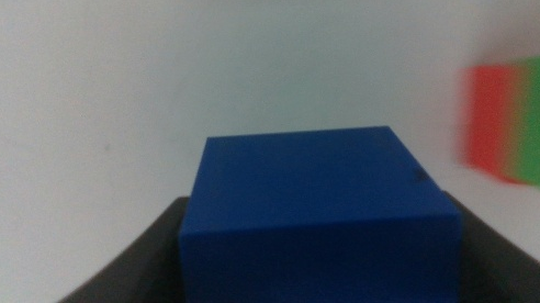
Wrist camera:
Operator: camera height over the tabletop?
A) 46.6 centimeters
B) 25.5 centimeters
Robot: B
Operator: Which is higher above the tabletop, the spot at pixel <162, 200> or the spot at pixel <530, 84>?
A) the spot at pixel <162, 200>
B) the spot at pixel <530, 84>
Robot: B
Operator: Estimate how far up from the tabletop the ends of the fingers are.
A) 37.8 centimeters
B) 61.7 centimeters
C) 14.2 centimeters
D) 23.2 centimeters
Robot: C
